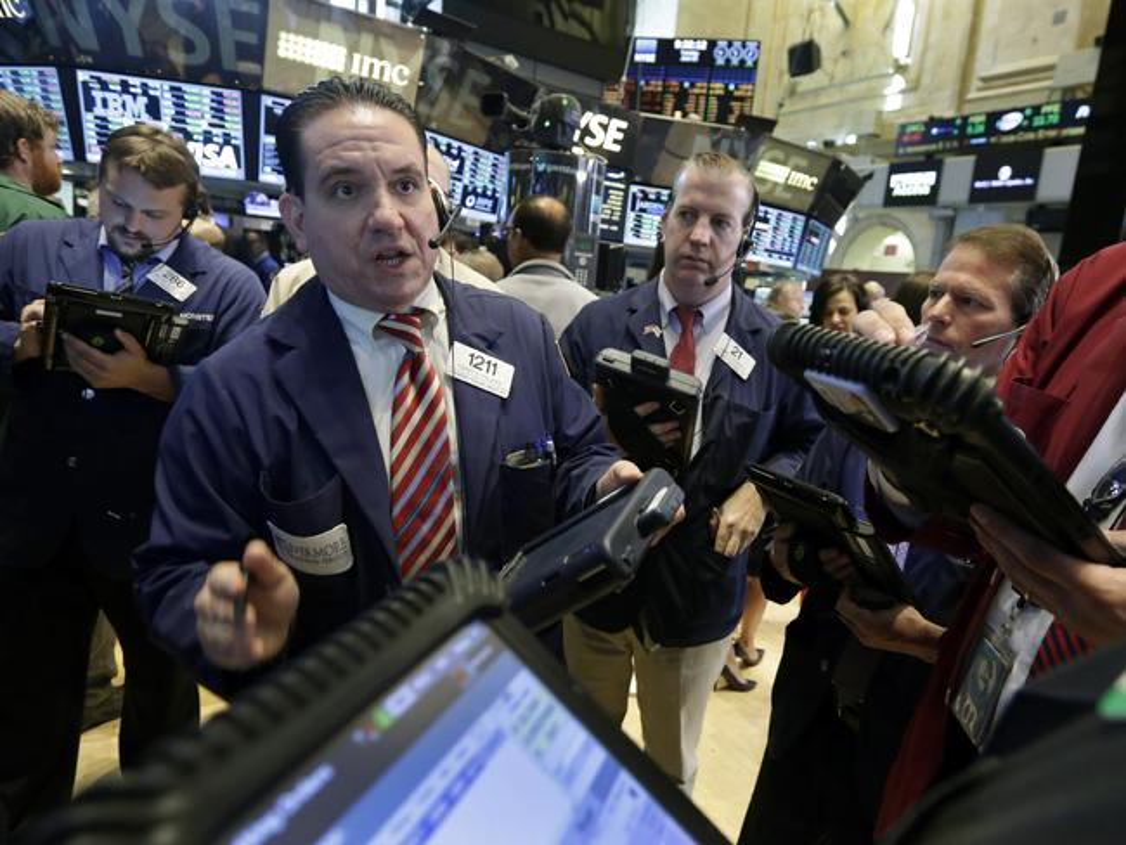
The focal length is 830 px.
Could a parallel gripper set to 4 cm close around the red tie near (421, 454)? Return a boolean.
False
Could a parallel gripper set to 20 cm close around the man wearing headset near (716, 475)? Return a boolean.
False
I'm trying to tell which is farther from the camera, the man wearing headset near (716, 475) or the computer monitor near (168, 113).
The computer monitor.
